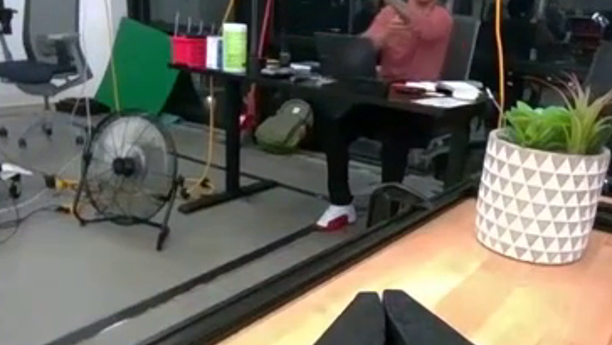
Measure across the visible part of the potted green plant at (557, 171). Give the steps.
Physical span ≈ 12.7 cm
Endpoints: (486, 156), (604, 181)
Apparent span = sqrt((604 - 486)^2 + (181 - 156)^2) = 121 px
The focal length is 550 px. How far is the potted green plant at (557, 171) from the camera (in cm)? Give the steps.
Depth = focal length * physical span / apparent span = 550 * 12.7 / 121 = 57.7 cm
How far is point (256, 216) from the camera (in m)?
2.923
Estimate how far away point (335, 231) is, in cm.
271.8
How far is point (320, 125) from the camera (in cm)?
350.7
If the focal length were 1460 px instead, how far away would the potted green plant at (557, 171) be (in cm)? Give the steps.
Depth = focal length * physical span / apparent span = 1460 * 12.7 / 121 = 153.2 cm
